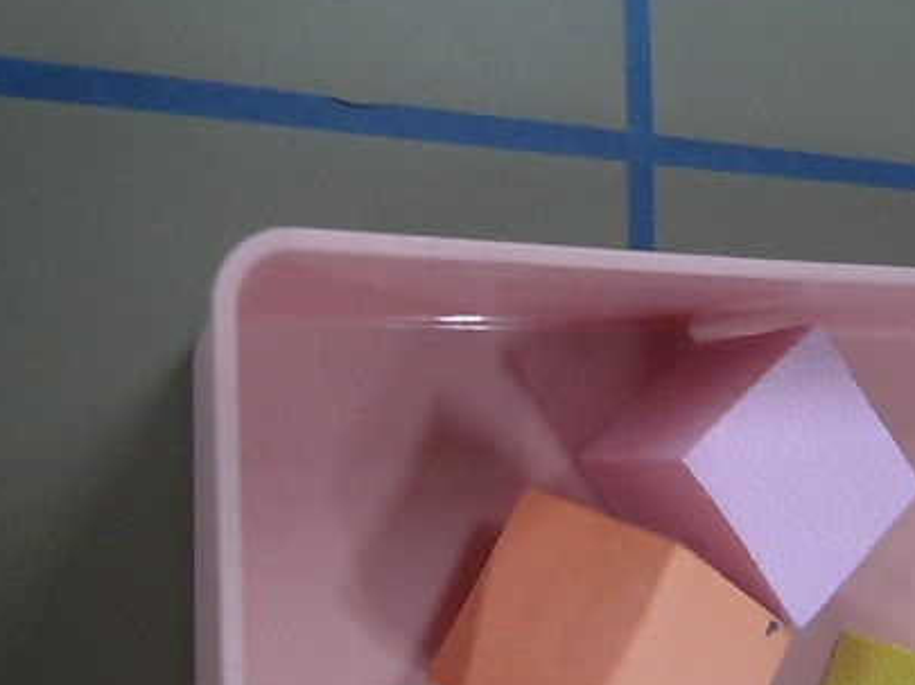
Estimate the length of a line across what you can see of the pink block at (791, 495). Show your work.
Physical span ≈ 8.3 cm
Opposite edges: (670, 370), (857, 563)
Apparent span = √((857 − 670)² + (563 − 370)²) = 269 px
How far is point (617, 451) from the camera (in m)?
0.31
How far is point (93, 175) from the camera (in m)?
0.28
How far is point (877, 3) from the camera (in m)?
0.40
